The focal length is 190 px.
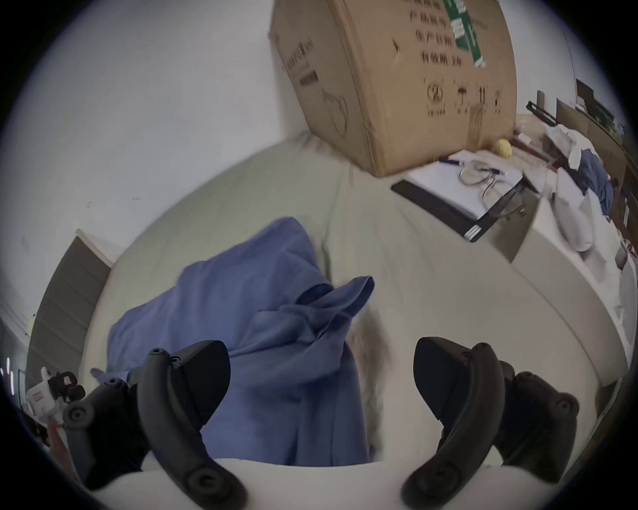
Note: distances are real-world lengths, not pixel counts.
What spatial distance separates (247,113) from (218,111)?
0.419 ft

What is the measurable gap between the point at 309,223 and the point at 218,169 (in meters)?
0.722

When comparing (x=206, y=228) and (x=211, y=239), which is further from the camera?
(x=206, y=228)

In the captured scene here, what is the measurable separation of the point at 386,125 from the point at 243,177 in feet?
1.550

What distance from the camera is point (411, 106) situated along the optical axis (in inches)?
8.99

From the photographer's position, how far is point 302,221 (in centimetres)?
29.9

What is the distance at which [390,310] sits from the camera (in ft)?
0.564

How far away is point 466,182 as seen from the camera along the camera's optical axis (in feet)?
0.736

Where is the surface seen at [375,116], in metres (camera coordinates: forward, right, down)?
(0.241, 0.090, -0.220)

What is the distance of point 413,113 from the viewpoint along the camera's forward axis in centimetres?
23.8

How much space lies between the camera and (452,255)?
0.184 meters

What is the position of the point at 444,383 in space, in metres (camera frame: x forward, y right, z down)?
(0.066, 0.062, 0.064)

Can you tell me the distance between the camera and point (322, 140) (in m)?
0.568

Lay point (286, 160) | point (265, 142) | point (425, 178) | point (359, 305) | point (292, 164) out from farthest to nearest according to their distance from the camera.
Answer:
point (265, 142), point (286, 160), point (292, 164), point (425, 178), point (359, 305)

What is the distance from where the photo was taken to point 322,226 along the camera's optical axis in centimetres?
27.7

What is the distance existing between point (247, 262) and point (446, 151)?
431 mm

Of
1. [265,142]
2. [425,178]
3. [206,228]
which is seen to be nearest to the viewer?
[425,178]

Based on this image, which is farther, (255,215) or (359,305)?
(255,215)

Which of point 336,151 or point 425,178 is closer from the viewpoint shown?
point 425,178

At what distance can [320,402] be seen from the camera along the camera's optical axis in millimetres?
126

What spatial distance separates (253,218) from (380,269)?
0.857 ft

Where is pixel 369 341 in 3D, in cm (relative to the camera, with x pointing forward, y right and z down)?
(16.0, 4.6, 8.0)

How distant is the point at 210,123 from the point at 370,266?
2.817 feet
